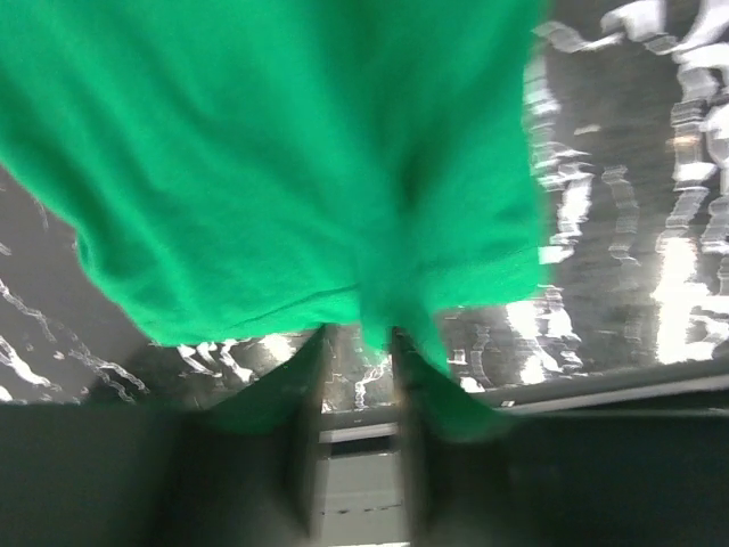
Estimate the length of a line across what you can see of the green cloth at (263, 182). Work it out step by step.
Physical size ~ 17.5 cm
Edge pixels: (21, 182), (533, 182)
Size in pixels = 533 - 21 = 512 px
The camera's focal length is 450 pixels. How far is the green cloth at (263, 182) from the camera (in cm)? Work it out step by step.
Distance = focal length * physical size / size in pixels = 450 * 17.5 / 512 = 15.4 cm
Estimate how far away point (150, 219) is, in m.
0.162
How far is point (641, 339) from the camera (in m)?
0.204
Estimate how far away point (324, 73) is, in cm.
13.4
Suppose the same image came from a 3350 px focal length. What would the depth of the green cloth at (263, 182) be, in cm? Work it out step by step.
Distance = focal length * physical size / size in pixels = 3350 * 17.5 / 512 = 114.5 cm
